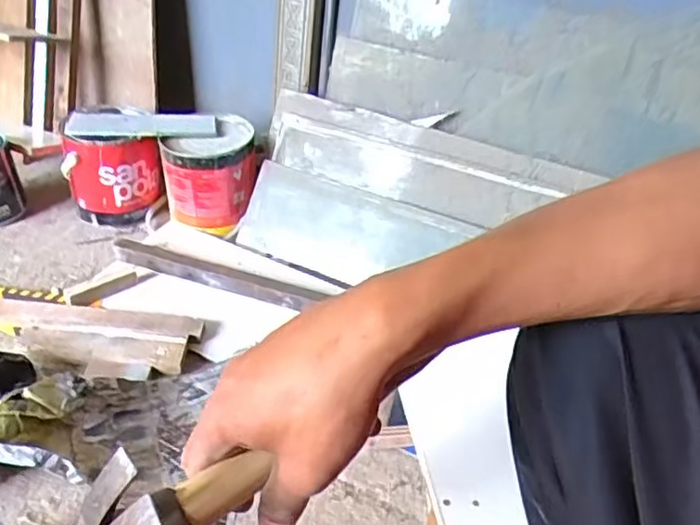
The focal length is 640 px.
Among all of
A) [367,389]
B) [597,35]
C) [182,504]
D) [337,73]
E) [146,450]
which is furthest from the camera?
[337,73]

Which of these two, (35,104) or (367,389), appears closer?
(367,389)

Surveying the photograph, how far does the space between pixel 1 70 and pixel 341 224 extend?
26.12 inches

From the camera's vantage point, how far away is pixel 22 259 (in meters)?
0.946

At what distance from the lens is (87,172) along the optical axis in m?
0.953

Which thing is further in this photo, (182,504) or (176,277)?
(176,277)

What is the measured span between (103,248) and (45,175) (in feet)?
0.773

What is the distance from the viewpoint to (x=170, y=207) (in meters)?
1.025

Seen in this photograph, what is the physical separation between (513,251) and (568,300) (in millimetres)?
34

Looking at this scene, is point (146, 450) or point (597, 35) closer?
point (146, 450)

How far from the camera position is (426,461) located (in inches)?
18.92

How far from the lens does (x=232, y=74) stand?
1.094 metres

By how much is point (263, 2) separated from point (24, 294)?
0.560 metres

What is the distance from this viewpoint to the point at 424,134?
949 millimetres

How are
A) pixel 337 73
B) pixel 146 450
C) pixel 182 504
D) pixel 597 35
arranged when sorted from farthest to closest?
pixel 337 73 > pixel 597 35 > pixel 146 450 > pixel 182 504

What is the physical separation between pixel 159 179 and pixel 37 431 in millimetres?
477

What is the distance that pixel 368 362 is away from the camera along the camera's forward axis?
266 millimetres

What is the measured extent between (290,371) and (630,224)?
0.532 feet

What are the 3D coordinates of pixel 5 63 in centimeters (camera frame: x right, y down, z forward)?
(-59.2, -34.2, 106.0)

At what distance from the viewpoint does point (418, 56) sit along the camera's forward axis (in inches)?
36.25

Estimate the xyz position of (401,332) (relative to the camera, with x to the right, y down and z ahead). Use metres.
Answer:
(0.021, 0.029, 0.266)

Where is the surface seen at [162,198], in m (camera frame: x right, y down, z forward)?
(-0.306, -0.105, 1.025)

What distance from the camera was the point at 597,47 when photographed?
2.916 feet
